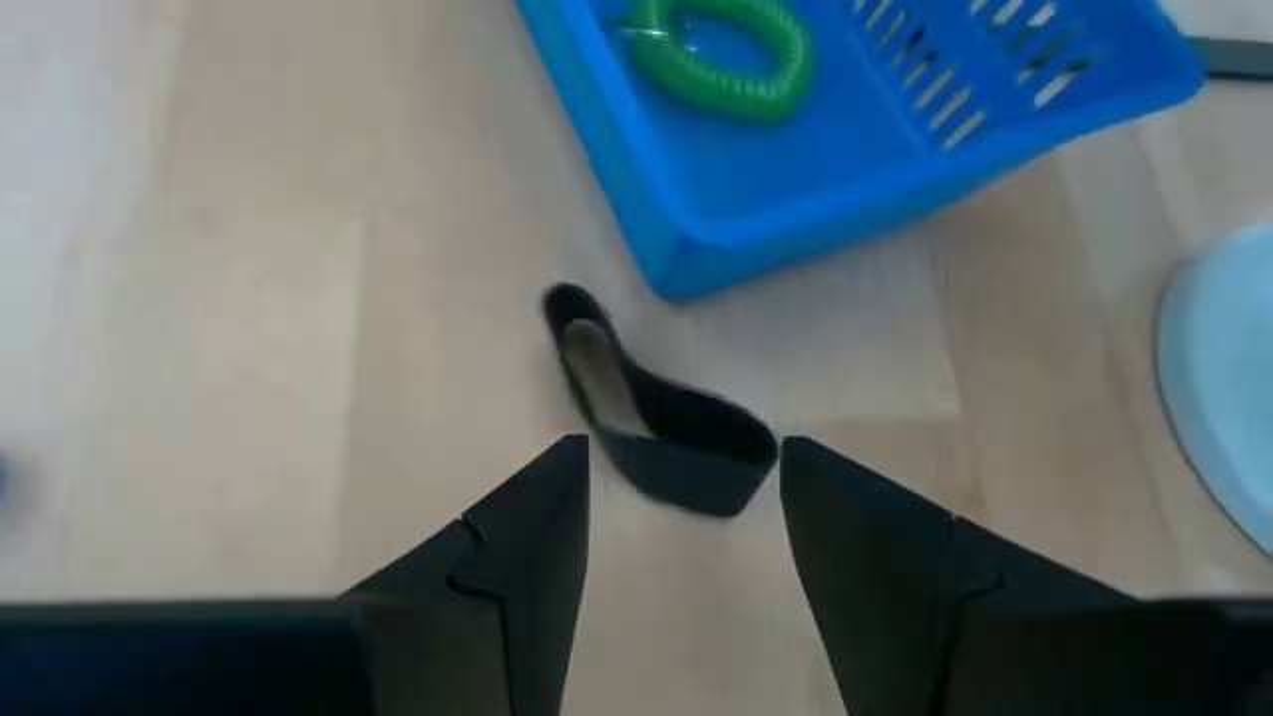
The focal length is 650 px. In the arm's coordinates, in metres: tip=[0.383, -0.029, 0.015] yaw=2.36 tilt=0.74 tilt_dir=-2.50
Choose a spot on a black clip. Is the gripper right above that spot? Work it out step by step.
Black clip: pixel (657, 412)
Spot straight below the gripper: (669, 486)
Offset right in the picture ≈ -0.002 m
Offset up in the picture ≈ 0.015 m
Picture right, in the arm's axes = (cos(yaw), sin(yaw)) = (cos(2.36), sin(2.36)) = (-0.710, 0.704)
Picture up, in the arm's axes = (-sin(yaw), cos(yaw)) = (-0.704, -0.710)
Move = offset right * picture right + offset up * picture up = -0.002 * (-0.710, 0.704) + 0.015 * (-0.704, -0.710) = (-0.009, -0.012) m
New position = tip + move = (0.383, -0.029) + (-0.009, -0.012) = (0.374, -0.041) m
Distance to move = sqrt((-0.009)^2 + (-0.012)^2) = 0.015 m
Lined up (within 0.02 m)? 0.015 < 0.02, so yes
